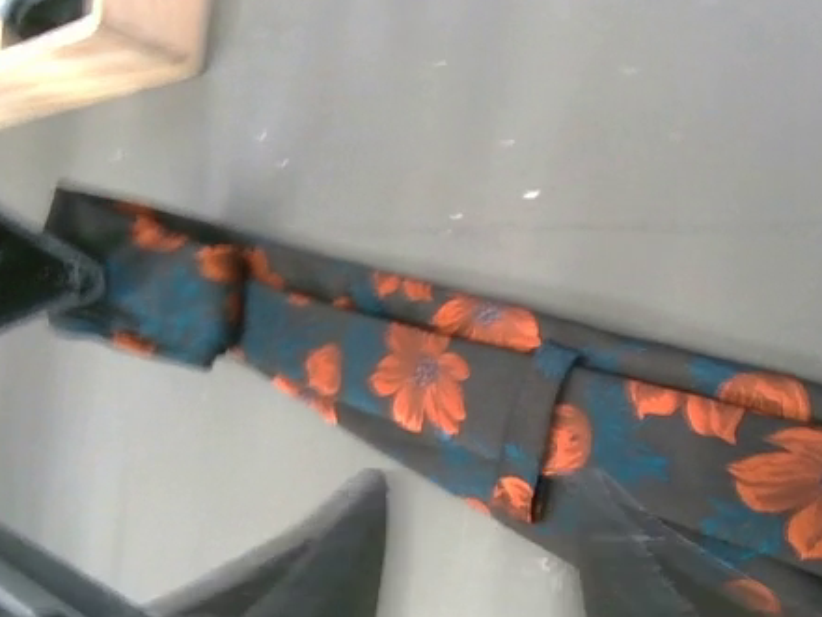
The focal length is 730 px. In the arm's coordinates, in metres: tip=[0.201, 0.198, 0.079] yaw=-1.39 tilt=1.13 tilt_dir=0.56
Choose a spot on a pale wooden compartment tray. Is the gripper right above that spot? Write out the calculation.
Pale wooden compartment tray: pixel (138, 38)
Spot straight below the gripper: (629, 481)
Error right in the image ≈ -0.212 m
Error up in the image ≈ 0.191 m
Image right, in the arm's axes = (cos(yaw), sin(yaw)) = (cos(-1.39), sin(-1.39)) = (0.180, -0.984)
Image up, in the arm's axes = (-sin(yaw), cos(yaw)) = (0.984, 0.180)
Move = error right × image right + error up × image up = -0.212 × (0.180, -0.984) + 0.191 × (0.984, 0.180) = (0.150, 0.243) m
Target = tip + move = (0.201, 0.198) + (0.150, 0.243) = (0.351, 0.441) m
Length of the move = √(0.150² + 0.243²) = 0.286 m
Lined up (within 0.02 m)? 0.286 ≥ 0.02, so no
